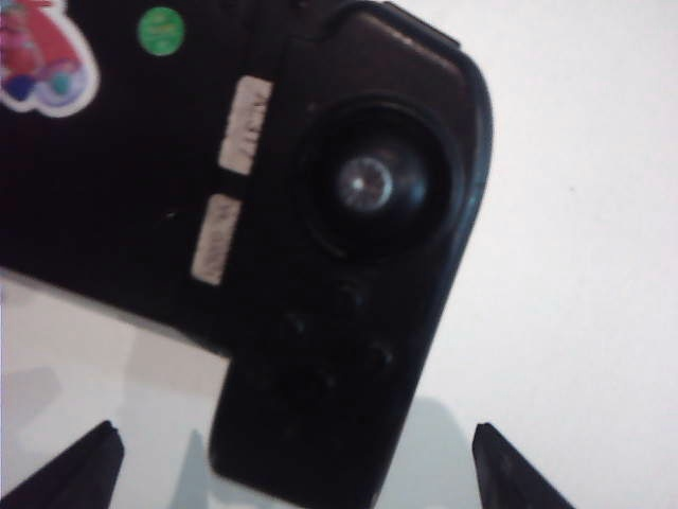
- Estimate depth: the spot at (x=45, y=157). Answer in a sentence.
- The distance from the camera to the spot at (x=45, y=157) is 112 mm.
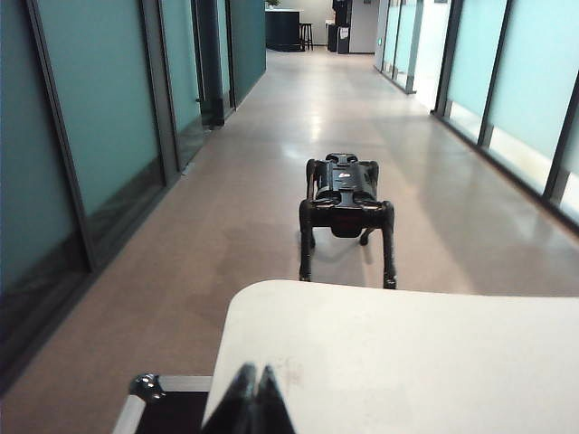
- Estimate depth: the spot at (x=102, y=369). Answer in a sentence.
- The distance from the camera to the spot at (x=102, y=369) is 1271 mm.
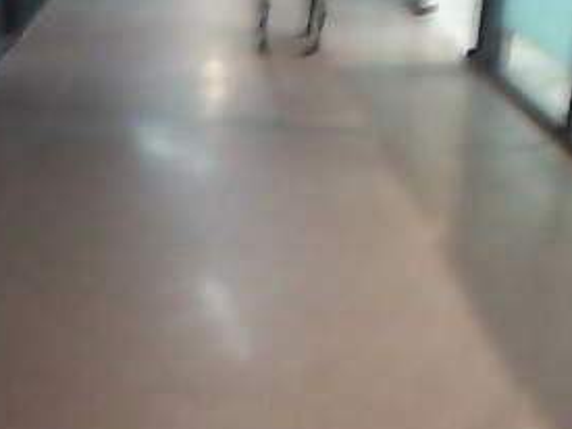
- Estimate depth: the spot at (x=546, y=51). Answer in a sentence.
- The distance from the camera to the spot at (x=546, y=51) is 3768 mm.
